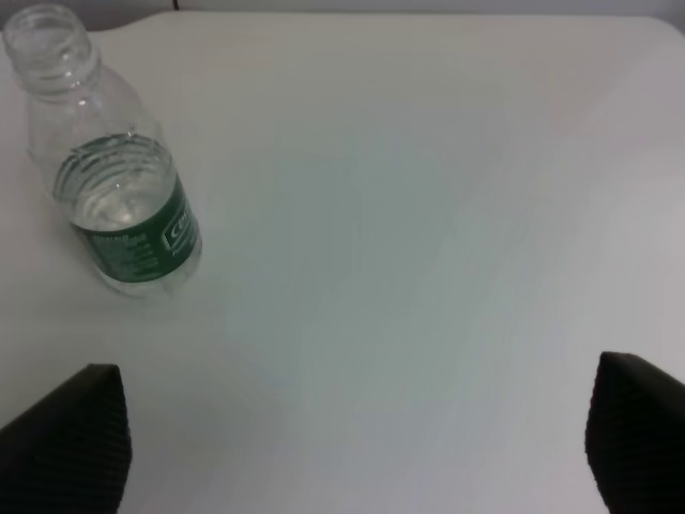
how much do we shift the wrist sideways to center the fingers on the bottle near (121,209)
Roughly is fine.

Left: 0.10 metres.

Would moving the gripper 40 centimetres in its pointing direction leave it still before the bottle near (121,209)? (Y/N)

N.

